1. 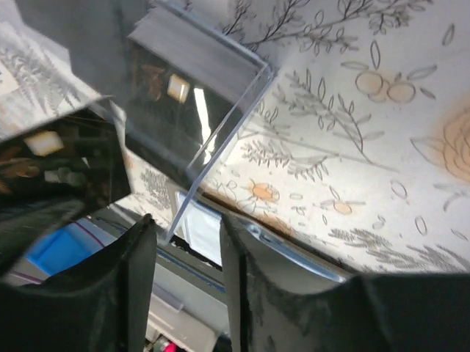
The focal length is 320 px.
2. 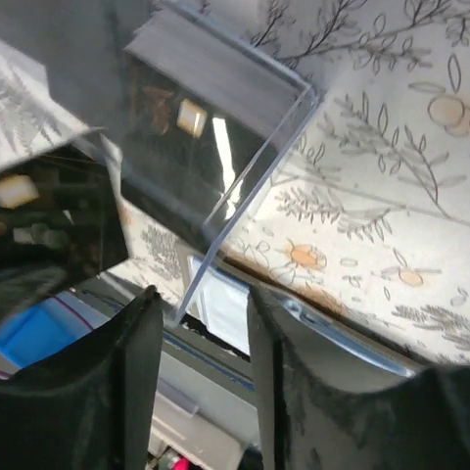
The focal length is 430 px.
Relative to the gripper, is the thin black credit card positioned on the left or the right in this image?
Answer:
left
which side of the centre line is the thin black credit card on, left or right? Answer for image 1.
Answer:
left
